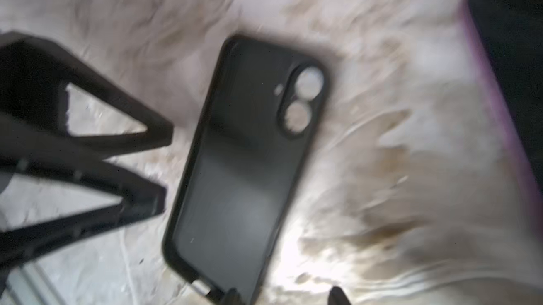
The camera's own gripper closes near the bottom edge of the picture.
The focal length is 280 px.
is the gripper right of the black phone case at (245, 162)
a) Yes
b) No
a
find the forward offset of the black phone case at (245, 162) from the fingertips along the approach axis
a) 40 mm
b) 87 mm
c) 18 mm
b
